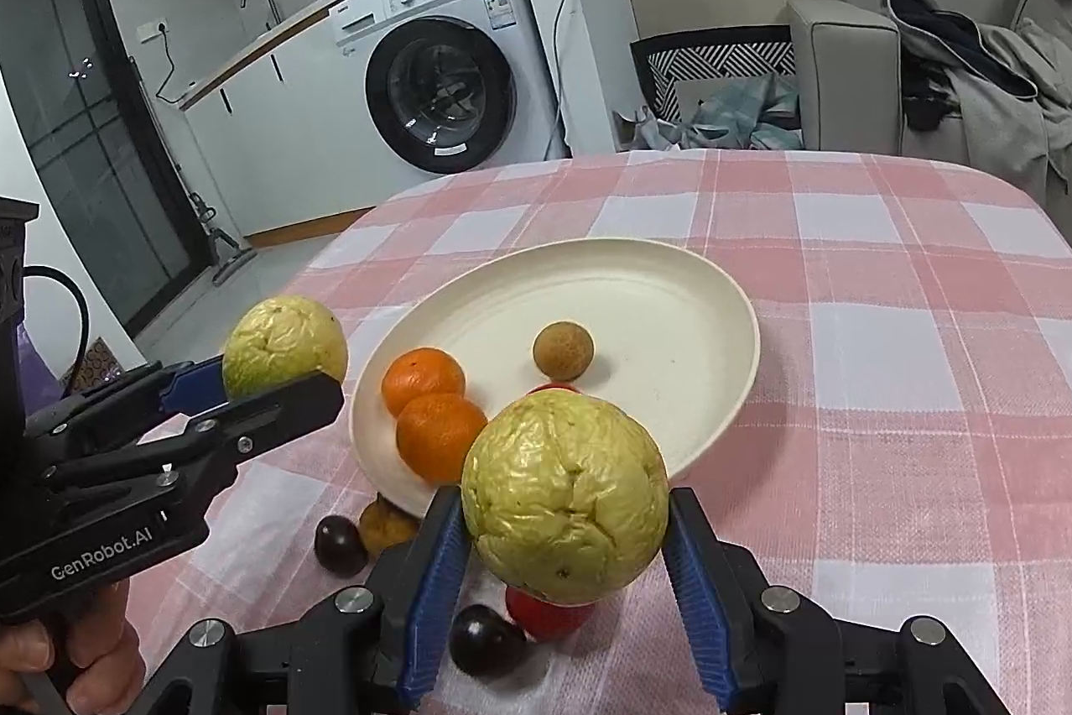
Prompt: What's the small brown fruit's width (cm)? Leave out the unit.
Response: 2.9

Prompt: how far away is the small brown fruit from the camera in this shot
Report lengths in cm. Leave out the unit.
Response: 24.6

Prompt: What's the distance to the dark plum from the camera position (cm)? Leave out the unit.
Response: 15.0

